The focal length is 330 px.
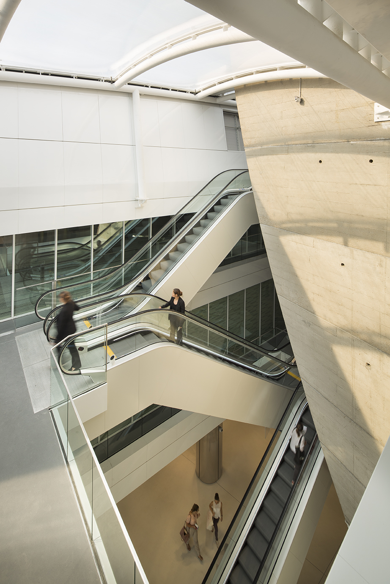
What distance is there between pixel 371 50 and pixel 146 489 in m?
16.0

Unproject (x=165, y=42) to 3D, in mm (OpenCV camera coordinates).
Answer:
(-706, -5923, 7910)

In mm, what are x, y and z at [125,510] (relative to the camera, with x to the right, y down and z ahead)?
(-2757, 8709, 13320)

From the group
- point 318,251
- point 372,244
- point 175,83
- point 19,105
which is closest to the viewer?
point 372,244

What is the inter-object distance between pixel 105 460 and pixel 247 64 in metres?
13.0

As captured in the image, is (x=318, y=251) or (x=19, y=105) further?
(x=19, y=105)

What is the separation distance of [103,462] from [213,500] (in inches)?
205

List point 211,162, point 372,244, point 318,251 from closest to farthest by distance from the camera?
point 372,244 → point 318,251 → point 211,162

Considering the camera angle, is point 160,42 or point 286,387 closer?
point 160,42

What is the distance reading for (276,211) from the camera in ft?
27.0

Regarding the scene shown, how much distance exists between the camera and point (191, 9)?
668 centimetres

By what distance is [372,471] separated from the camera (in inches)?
300

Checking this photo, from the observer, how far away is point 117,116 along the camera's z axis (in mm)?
10828

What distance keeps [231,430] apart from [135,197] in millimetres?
12996

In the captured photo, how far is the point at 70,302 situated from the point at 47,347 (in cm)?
173

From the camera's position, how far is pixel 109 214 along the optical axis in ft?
35.9

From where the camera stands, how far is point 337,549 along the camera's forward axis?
12.9 metres

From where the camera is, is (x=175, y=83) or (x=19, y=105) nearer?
(x=19, y=105)

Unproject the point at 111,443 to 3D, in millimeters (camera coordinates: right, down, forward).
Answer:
(-2960, 5384, 11898)

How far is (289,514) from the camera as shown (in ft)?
29.8

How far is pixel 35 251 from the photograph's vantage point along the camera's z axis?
9.88 metres

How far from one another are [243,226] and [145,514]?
467 inches

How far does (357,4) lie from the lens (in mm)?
1529
